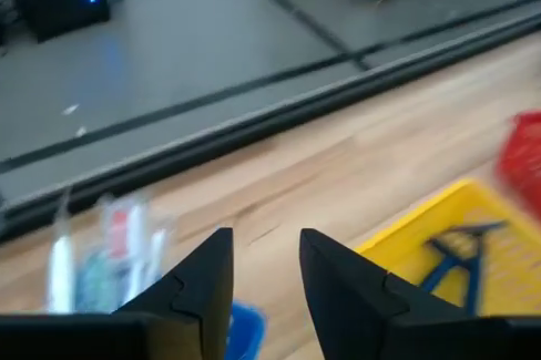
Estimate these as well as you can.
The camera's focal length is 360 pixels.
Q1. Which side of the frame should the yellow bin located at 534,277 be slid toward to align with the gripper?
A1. left

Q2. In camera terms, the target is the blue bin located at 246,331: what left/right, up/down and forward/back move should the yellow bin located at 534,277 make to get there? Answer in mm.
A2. 202 mm to the left, then 18 mm down, then 47 mm back

